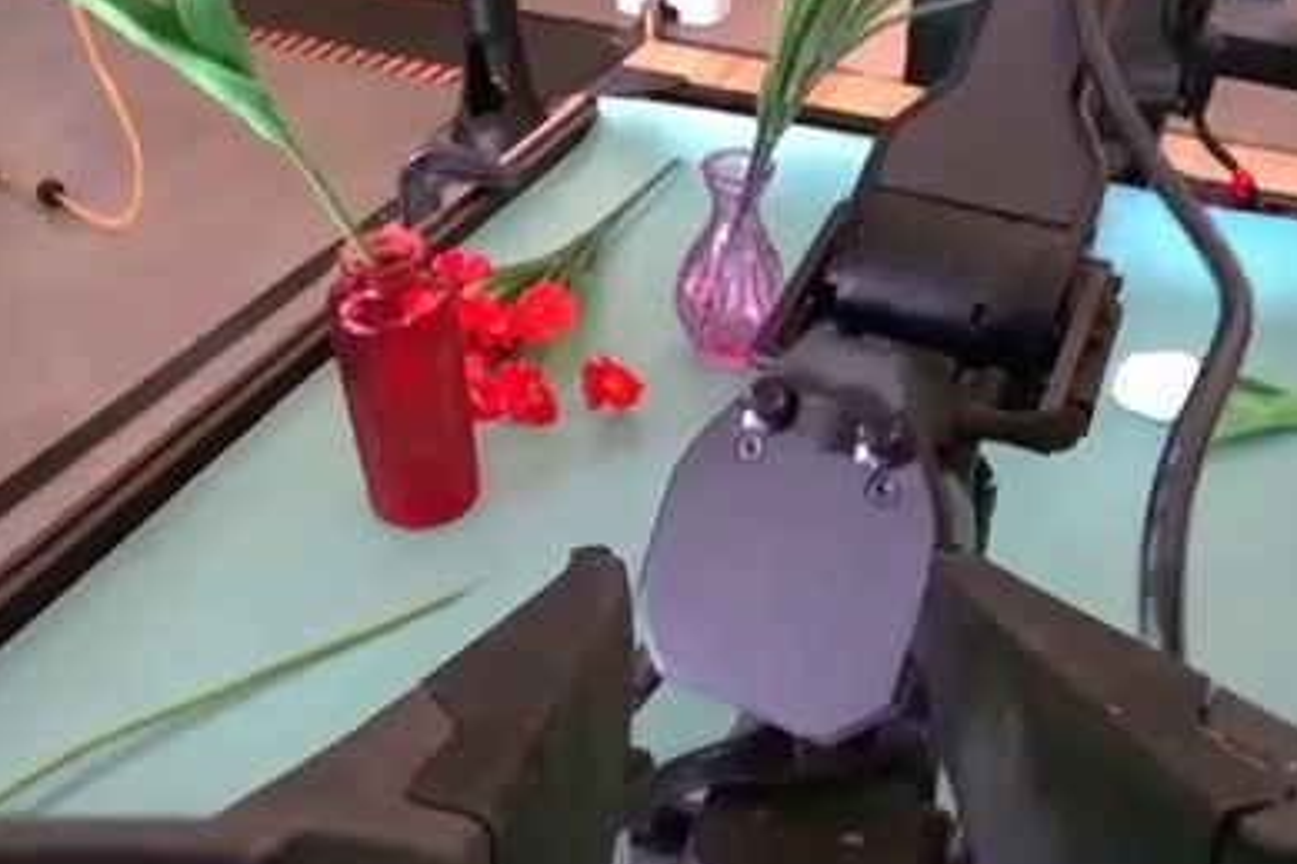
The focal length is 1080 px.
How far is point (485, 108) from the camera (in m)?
2.669
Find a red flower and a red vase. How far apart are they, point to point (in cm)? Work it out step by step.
Red flower: at (615, 391), depth ≈ 53.9 cm
Red vase: at (391, 298), depth ≈ 43.5 cm
Gap across the image ≈ 9.1 cm
Depth gap = 53.9 − 43.5 = 10.4 cm
Straight-line distance = √(gap across the image² + depth gap²) = √(9.1² + 10.4²) = 13.8 cm
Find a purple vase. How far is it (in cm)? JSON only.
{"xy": [731, 261], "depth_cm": 55.4}
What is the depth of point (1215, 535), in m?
0.492
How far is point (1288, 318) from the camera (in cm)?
61.7
